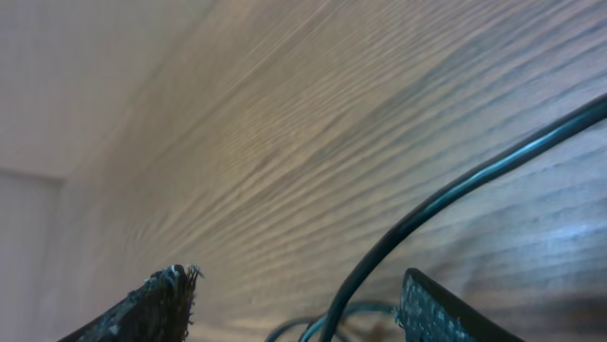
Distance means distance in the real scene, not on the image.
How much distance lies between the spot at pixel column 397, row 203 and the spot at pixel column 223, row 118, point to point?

0.210 m.

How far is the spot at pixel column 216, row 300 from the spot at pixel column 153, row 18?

0.373 m.

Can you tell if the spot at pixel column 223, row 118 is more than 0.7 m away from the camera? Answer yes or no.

No.

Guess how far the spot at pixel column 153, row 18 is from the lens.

0.413 m.

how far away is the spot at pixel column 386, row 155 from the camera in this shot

0.178 m.

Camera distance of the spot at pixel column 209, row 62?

0.365 m.

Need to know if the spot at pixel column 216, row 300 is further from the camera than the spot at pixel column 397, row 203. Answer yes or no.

Yes.

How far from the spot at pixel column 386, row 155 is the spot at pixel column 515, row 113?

0.065 m.

